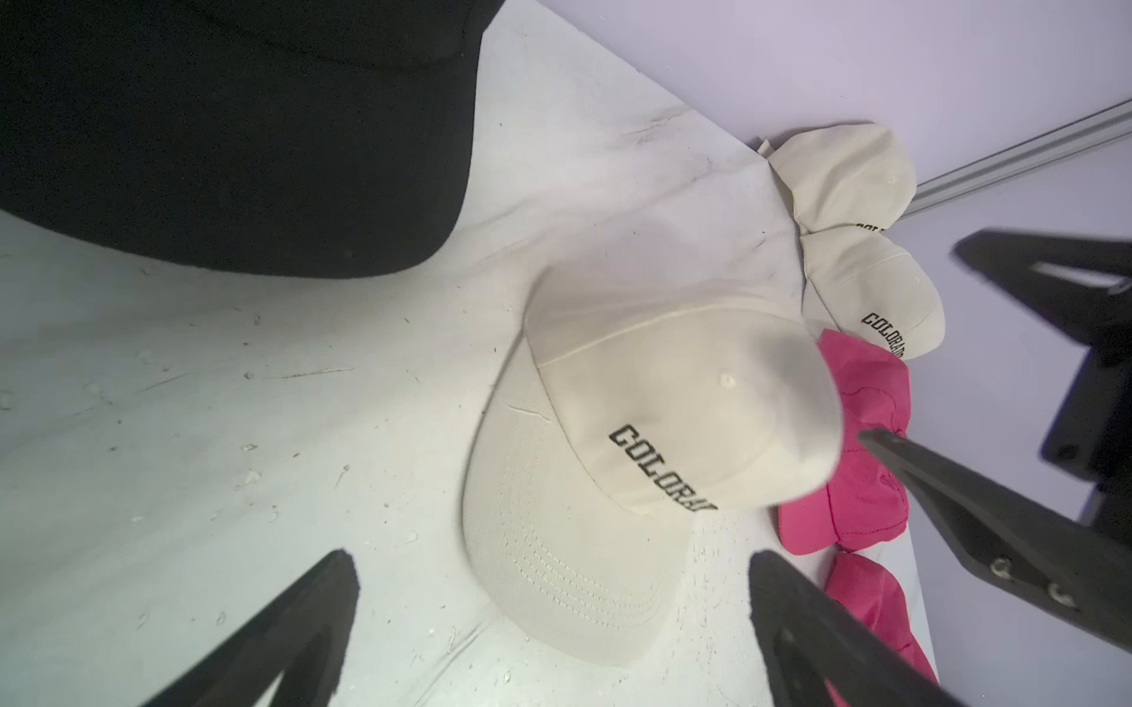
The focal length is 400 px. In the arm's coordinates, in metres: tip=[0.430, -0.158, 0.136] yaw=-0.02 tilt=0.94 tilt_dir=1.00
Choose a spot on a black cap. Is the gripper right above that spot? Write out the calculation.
Black cap: at (245, 136)
Where the gripper would land: (415, 525)
Error right in the image ≈ -0.085 m
Error up in the image ≈ 0.127 m
Image right, in the arm's axes = (cos(yaw), sin(yaw)) = (cos(-0.02), sin(-0.02)) = (1.000, -0.020)
Image up, in the arm's axes = (-sin(yaw), cos(yaw)) = (0.020, 1.000)
Move = error right × image right + error up × image up = -0.085 × (1.000, -0.020) + 0.127 × (0.020, 1.000) = (-0.082, 0.129) m
New position = tip + move = (0.430, -0.158) + (-0.082, 0.129) = (0.348, -0.029) m
Length of the move = √((-0.082)² + 0.129²) = 0.153 m
Lined up (within 0.02 m)? 0.153 ≥ 0.02, so no
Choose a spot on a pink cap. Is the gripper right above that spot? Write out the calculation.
Pink cap: at (855, 514)
Where the gripper would land: (415, 525)
Error right in the image ≈ 0.386 m
Error up in the image ≈ -0.014 m (as if seen from straight overhead; perspective puts the point's pixel above the landing spot)
Image right, in the arm's axes = (cos(yaw), sin(yaw)) = (cos(-0.02), sin(-0.02)) = (1.000, -0.020)
Image up, in the arm's axes = (-sin(yaw), cos(yaw)) = (0.020, 1.000)
Move = error right × image right + error up × image up = 0.386 × (1.000, -0.020) + (-0.014) × (0.020, 1.000) = (0.386, -0.022) m
New position = tip + move = (0.430, -0.158) + (0.386, -0.022) = (0.816, -0.180) m
Length of the move = √(0.386² + (-0.022)²) = 0.387 m
Lined up (within 0.02 m)? 0.387 ≥ 0.02, so no
